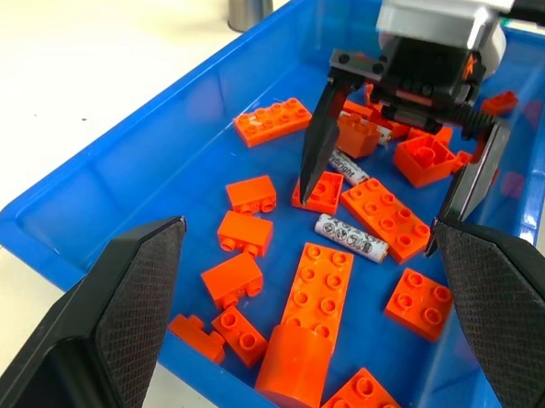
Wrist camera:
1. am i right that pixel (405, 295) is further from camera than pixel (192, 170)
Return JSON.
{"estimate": false}
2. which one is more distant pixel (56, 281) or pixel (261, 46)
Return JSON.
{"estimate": "pixel (261, 46)"}
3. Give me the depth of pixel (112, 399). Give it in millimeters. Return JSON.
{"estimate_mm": 62}
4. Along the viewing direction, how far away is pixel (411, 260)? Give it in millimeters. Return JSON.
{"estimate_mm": 221}
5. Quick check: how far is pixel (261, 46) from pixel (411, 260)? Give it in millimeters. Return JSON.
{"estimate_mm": 208}
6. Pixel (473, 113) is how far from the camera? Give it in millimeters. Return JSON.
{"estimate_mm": 176}
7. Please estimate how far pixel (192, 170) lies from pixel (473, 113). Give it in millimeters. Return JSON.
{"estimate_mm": 187}
